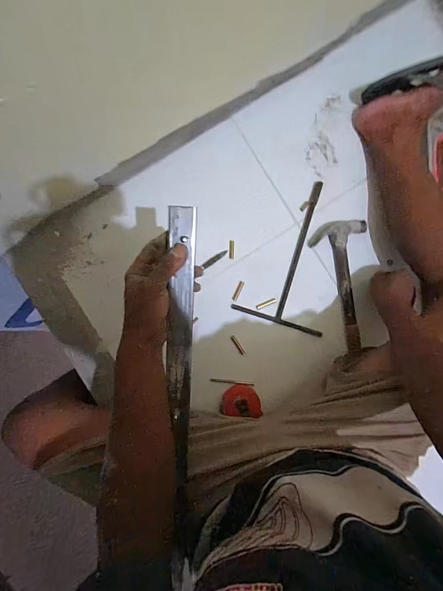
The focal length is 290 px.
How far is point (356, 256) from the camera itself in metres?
0.61

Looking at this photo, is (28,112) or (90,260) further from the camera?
(90,260)

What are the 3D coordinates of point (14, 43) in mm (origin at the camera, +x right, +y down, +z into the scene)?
(-275, -334, 390)

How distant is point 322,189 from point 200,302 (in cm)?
34.6

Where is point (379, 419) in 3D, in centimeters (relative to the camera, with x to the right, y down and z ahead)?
(24.0, 18.8, 44.6)

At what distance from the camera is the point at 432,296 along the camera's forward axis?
555mm

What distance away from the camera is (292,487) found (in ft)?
1.08

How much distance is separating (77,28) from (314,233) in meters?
0.51

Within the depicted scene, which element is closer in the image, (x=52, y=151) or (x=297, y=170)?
(x=52, y=151)

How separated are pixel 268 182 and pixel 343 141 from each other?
184 millimetres

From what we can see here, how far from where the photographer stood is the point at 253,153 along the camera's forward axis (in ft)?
2.01

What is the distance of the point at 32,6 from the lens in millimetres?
386

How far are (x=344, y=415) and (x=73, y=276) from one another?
0.55 meters

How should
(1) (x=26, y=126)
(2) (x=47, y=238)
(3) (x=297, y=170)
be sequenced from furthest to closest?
(3) (x=297, y=170), (2) (x=47, y=238), (1) (x=26, y=126)

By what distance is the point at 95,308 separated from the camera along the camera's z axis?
578mm

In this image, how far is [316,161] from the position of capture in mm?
623

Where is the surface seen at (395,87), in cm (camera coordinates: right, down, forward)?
(35.6, -42.6, 60.2)

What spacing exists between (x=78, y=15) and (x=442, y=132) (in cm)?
69.5

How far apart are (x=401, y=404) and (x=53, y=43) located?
724 millimetres

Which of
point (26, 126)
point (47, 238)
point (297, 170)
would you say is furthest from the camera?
point (297, 170)

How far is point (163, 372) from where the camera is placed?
1.270 feet

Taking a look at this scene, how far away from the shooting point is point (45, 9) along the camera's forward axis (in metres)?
0.40

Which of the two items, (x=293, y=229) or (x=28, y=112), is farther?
(x=293, y=229)
